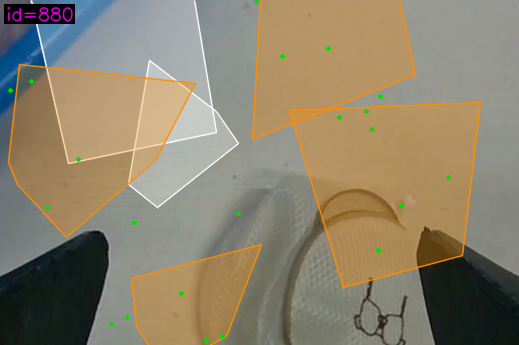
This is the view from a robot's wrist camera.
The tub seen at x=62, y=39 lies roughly 0.162 meters from the fingertips.
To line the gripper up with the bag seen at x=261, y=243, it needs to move 0.017 meters to the left.
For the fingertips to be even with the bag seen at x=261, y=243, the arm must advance 0.116 meters.
